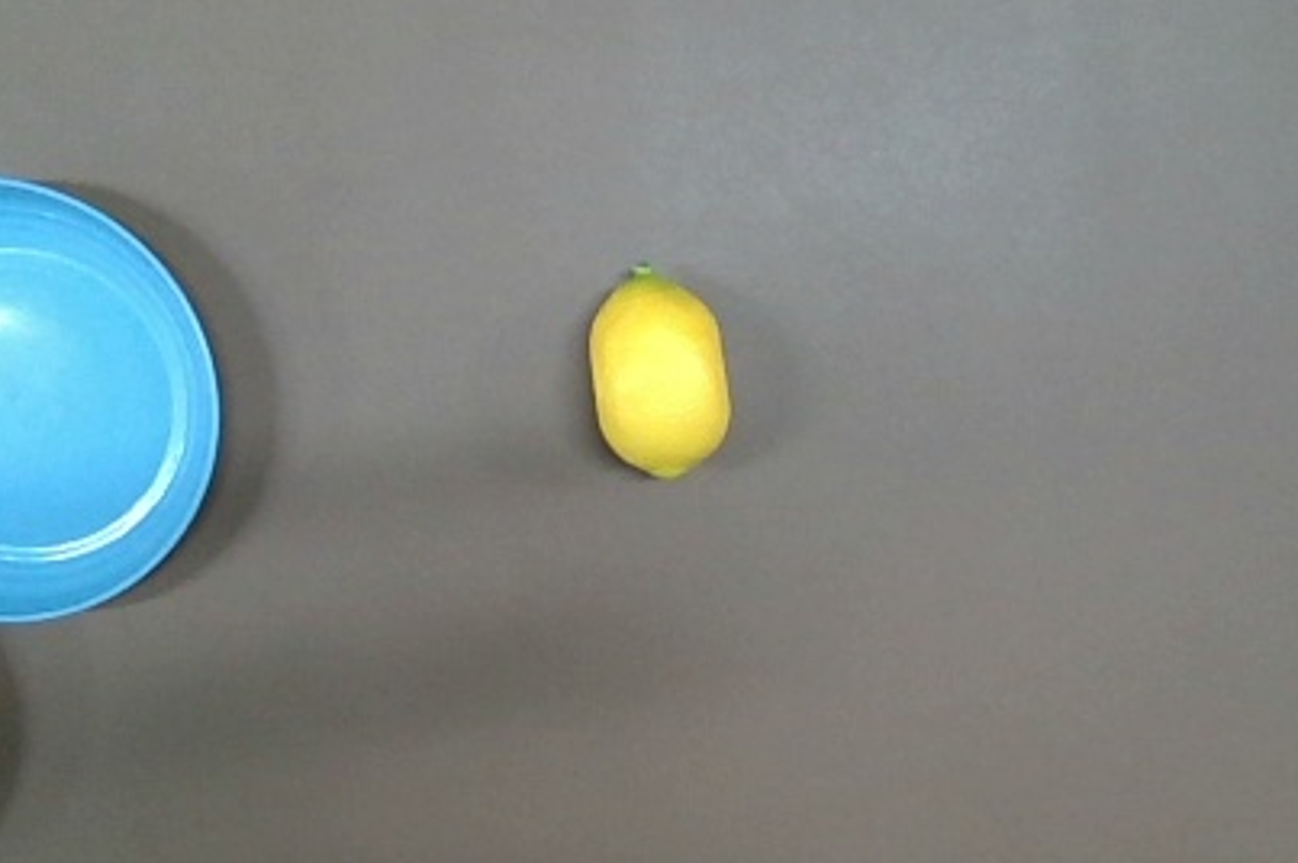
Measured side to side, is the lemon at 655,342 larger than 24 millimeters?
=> yes
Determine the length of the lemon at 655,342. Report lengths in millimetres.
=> about 94 millimeters
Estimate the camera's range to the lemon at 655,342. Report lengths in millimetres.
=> about 516 millimeters
